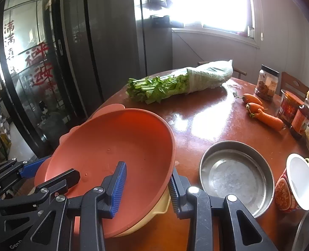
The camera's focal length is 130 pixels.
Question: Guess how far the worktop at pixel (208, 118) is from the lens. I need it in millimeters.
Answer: I'd estimate 289 millimeters.

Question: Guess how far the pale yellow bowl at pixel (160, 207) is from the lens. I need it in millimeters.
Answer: I'd estimate 117 millimeters.

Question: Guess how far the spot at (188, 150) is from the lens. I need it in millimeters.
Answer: I'd estimate 215 millimeters.

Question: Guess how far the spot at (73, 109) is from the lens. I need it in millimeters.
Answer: I'd estimate 1415 millimeters.

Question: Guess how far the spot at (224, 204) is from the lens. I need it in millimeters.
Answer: I'd estimate 63 millimeters.

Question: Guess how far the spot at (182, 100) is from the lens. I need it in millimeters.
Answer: I'd estimate 353 millimeters.

